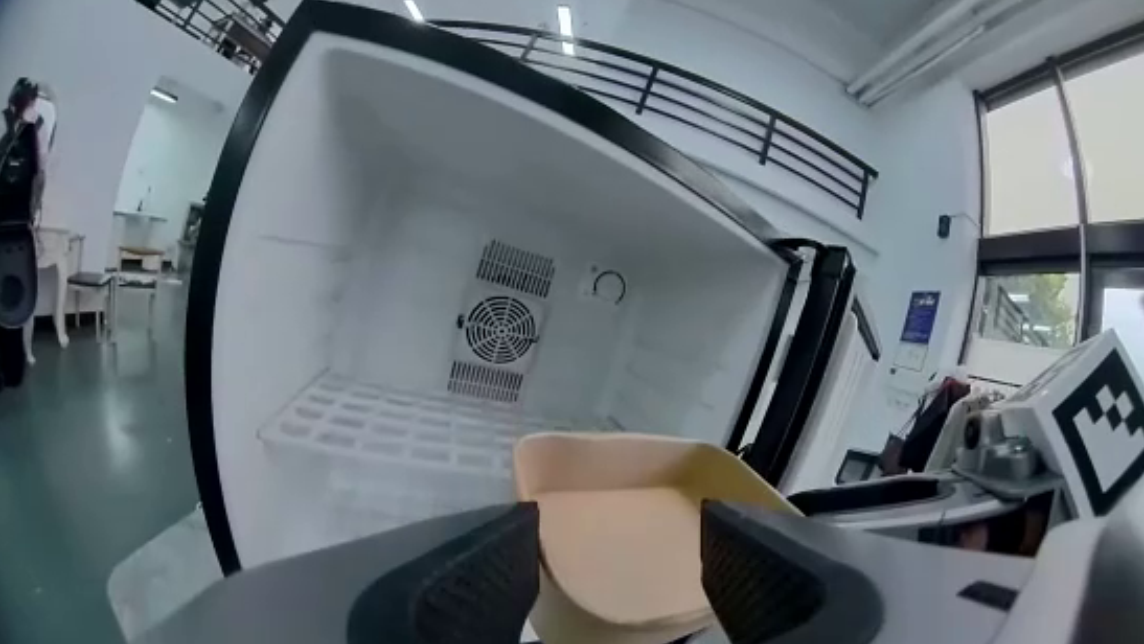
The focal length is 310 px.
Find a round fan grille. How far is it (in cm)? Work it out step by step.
Pixel: (498, 329)
Edge pixels: (476, 305), (523, 353)
Size in pixels = √((523 - 476)² + (353 - 305)²) = 67 px
Real size ≈ 7.8 cm
Distance from the camera = focal length × real size / size in pixels = 310 × 7.8 / 67 = 36.1 cm
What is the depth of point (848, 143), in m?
2.51
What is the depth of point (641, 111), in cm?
242.5
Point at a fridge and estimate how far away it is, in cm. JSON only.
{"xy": [448, 256], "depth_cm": 31.6}
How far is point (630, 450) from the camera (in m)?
0.16
